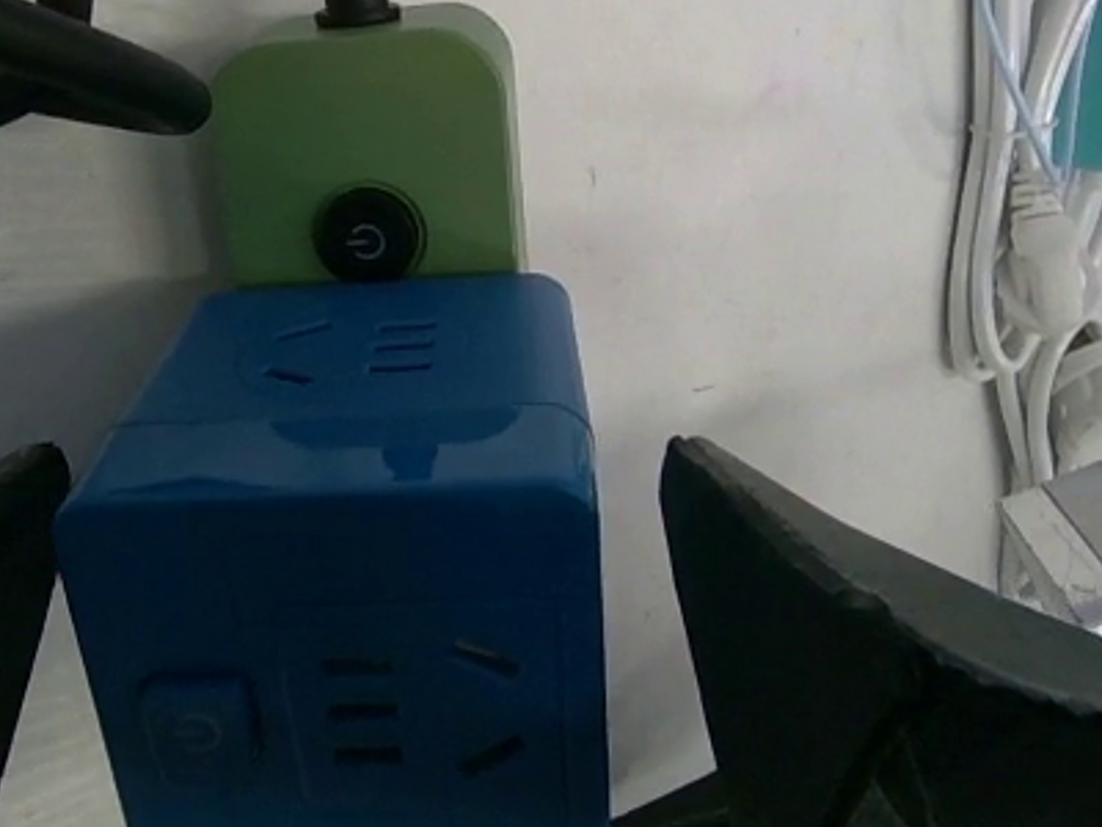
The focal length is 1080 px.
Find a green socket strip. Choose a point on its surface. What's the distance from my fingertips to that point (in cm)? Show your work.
Where the fingertips would meet: pixel (366, 456), depth ≈ 14.8 cm
Green socket strip: pixel (398, 111), depth ≈ 15.7 cm
Forward = object depth − fingertip depth = 15.7 − 14.8 = 0.9 cm
Right of the fingertips ≈ 0.4 cm
Down from the fingertips ≈ -4.9 cm
Distance = √(forward² + right² + down²) = √(0.9² + 0.4² + (-4.9)²) = 5.0 cm
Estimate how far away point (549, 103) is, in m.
0.236
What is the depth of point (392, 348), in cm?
14.1
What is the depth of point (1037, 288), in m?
0.362
